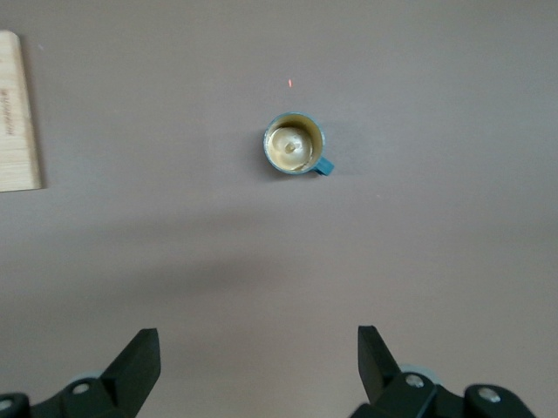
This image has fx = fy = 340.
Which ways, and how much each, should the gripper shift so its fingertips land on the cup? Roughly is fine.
3cm right / 13cm up / 40cm forward
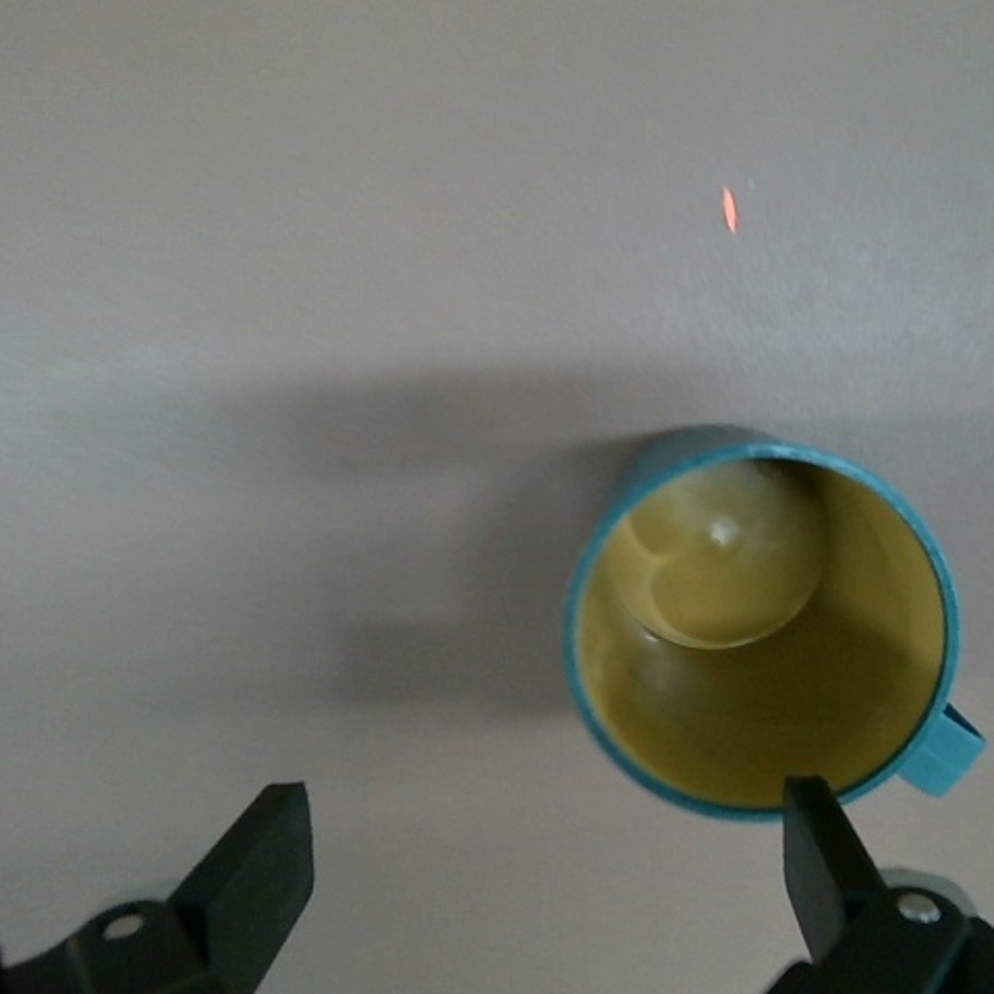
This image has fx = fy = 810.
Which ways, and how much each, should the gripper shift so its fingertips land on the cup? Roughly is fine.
6cm right / 1cm up / 10cm forward
